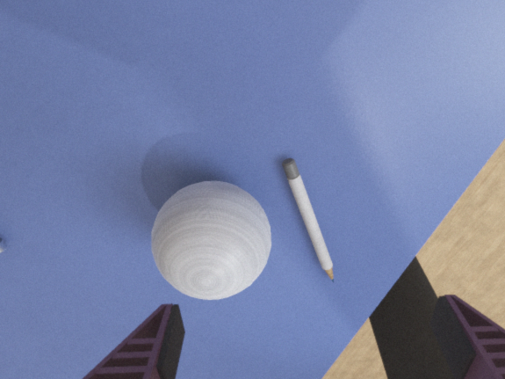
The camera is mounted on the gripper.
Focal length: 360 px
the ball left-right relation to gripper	Left.
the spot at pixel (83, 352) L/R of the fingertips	Left.
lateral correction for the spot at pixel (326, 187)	Right by 25 mm.
